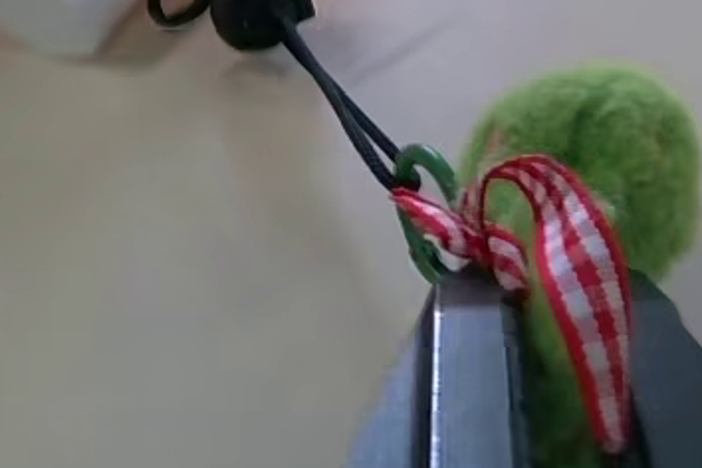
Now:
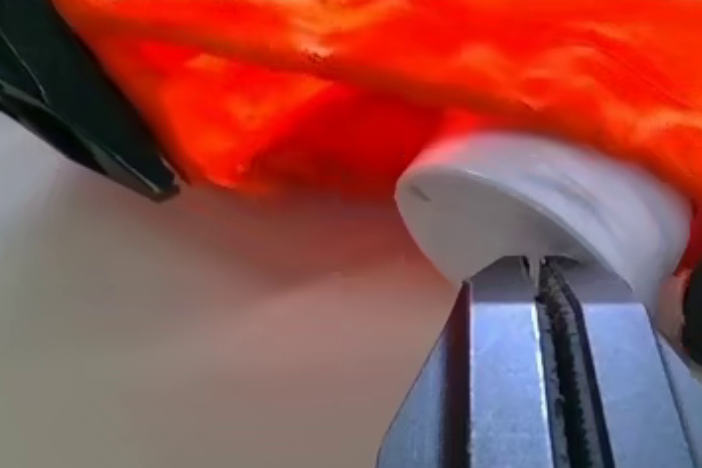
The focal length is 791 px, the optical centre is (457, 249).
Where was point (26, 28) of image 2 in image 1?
out of view
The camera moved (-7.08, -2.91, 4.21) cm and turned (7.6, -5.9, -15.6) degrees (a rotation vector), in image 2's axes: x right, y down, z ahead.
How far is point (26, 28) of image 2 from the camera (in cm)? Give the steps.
In image 1: out of view, so can't triangulate
Depth ≈ 10.7 cm
